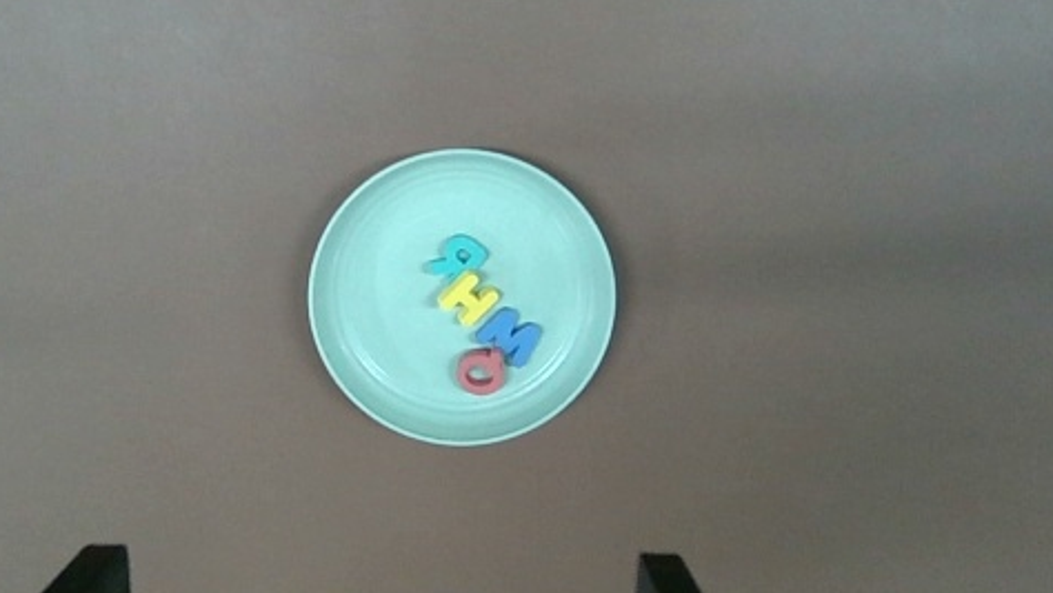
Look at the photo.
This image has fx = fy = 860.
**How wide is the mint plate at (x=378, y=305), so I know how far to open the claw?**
0.202 meters.

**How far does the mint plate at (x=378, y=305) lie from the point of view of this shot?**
0.585 meters.

